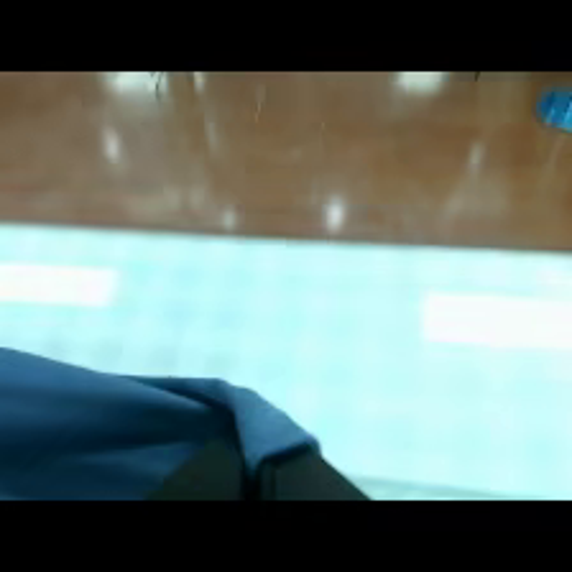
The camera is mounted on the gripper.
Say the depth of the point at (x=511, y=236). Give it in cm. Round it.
~84 centimetres.

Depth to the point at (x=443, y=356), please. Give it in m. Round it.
~0.75 metres.

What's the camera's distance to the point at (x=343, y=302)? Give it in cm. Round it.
~81 centimetres.

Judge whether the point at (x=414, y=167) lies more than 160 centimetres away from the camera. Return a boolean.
False

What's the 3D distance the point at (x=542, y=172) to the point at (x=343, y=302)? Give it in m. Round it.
~0.39 metres.

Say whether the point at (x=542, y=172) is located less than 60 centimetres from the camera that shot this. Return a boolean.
False

